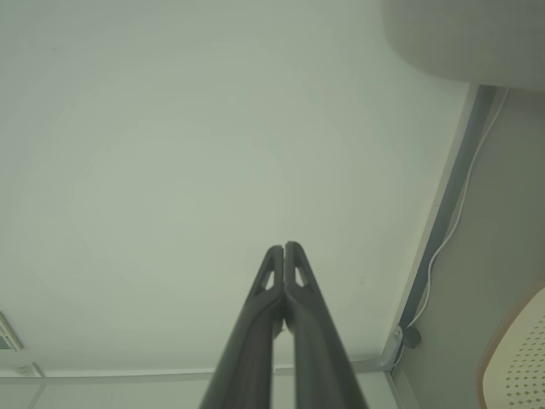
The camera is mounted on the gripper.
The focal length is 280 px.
1. Would point x=93, y=40 be more than 900mm from the camera in this shot? (yes/no)
No.
2. Estimate the distance that separates point x=54, y=220 and point x=402, y=372. Answer in millimetres. A rough figure will do.
1187
3. For this image, determine the depth of point x=531, y=371. Answer in millimetres. A rough figure will do.
409
4. From this vantage point, how far off is point x=103, y=184 (millimetres)? A rough figure will do.
645
